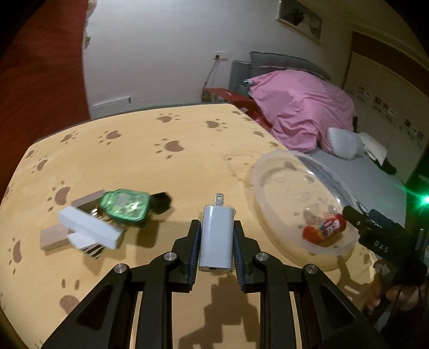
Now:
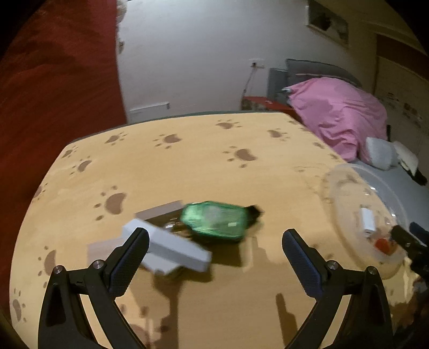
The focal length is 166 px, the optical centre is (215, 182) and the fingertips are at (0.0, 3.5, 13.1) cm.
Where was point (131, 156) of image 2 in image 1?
[78, 153]
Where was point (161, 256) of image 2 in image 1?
[83, 236]
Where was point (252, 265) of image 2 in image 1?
[158, 246]
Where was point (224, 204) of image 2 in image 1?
[132, 191]
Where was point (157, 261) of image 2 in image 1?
[81, 240]
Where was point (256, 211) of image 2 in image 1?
[167, 197]
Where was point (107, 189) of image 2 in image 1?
[57, 184]
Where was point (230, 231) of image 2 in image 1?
[133, 214]
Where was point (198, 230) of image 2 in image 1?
[109, 213]
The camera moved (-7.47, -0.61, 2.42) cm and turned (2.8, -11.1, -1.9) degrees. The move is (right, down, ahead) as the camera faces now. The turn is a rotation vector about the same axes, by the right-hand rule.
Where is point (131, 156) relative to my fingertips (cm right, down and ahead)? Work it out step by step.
In image 1: (78, 153)
Lens distortion: too large to triangulate
Estimated depth ≈ 31.0 cm
Right of the camera ≈ -17.2 cm
Down from the camera ≈ -5.4 cm
From the fingertips = (right, down, depth) − fingertips = (-17.2, -5.4, 31.0) − (0.0, 3.5, 13.1) = (-17.2, -8.9, 17.9) cm
Between the fingers? no
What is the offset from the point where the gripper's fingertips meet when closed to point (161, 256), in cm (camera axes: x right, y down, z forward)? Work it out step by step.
In image 1: (83, 236)
Lens distortion: too large to triangulate
Estimated depth ≈ 14.3 cm
Right of the camera ≈ -5.2 cm
Down from the camera ≈ 7.2 cm
From the fingertips = (right, down, depth) − fingertips = (-5.2, 7.2, 14.3) − (0.0, 3.5, 13.1) = (-5.2, 3.7, 1.2) cm
Between the fingers? no
